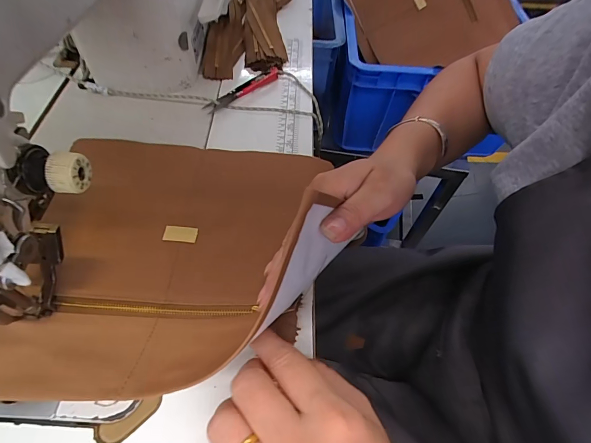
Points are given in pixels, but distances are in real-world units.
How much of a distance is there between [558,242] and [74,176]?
0.944ft

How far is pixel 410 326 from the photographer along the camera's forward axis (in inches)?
16.98

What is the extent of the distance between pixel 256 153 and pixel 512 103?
9.51 inches

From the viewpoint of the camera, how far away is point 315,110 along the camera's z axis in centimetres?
40.2

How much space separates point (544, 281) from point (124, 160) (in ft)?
1.17

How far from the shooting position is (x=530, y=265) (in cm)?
24.5

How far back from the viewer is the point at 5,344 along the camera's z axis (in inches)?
8.94

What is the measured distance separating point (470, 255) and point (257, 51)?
1.230 ft

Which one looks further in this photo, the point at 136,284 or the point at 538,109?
the point at 538,109

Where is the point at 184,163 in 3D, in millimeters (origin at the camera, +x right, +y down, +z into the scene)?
(-110, -57, 331)

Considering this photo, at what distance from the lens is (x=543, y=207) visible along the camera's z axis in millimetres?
242

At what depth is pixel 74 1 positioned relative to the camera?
0.19 meters

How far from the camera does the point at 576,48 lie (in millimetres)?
260

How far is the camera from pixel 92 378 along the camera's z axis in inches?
8.10

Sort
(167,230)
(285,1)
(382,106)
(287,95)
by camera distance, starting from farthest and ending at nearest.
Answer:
(382,106)
(285,1)
(287,95)
(167,230)

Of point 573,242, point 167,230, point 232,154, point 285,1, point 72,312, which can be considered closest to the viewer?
point 573,242

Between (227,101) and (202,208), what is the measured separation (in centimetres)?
14.9

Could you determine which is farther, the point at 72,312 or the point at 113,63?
the point at 113,63

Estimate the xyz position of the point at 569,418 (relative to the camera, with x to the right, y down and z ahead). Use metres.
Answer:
(0.153, 0.110, 0.195)

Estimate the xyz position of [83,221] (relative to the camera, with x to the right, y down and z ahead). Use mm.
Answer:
(-181, 0, 283)

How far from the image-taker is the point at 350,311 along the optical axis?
42.6 cm

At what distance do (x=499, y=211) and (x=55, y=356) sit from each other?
13.67 inches

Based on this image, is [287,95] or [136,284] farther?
[287,95]
